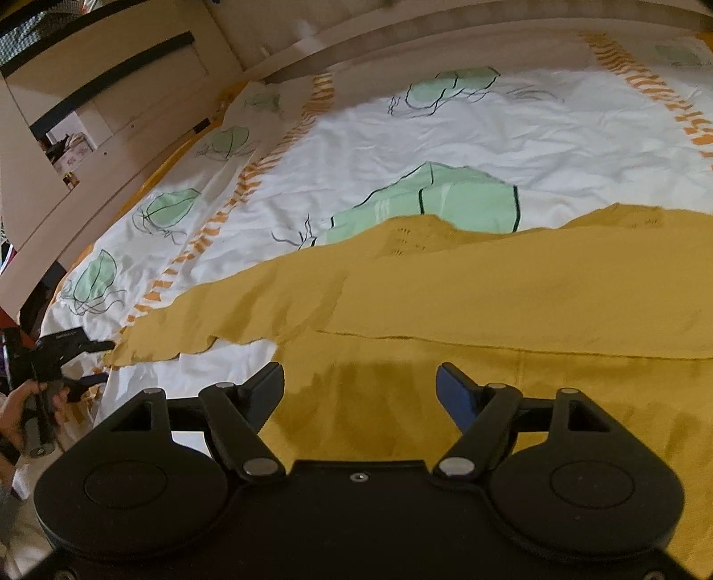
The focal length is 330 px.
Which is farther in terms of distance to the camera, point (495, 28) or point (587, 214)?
point (495, 28)

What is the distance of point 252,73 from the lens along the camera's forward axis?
102.7cm

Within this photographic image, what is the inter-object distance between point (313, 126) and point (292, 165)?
0.642 ft

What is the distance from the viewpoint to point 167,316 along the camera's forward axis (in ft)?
1.297

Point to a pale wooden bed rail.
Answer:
[112, 168]

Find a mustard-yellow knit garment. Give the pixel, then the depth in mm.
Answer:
(490, 289), 225 mm

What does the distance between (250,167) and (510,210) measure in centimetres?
59.7

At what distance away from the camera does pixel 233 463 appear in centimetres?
5.7

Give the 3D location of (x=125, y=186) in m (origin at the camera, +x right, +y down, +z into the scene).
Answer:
(-0.705, -0.320, 0.777)

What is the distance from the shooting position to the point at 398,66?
2.458ft

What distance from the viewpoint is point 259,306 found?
12.87 inches

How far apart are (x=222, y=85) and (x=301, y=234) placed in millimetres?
1022

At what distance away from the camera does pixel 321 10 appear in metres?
0.797

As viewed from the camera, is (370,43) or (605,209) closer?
(605,209)

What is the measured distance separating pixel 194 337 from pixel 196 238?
0.301 metres

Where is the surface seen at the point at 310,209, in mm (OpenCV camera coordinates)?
(-69, -116, 450)

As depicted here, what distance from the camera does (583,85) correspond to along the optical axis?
386 mm

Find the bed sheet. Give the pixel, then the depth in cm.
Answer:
[445, 134], 44.2 cm

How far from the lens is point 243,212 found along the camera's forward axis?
1.745 ft

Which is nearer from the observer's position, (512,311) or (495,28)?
(512,311)
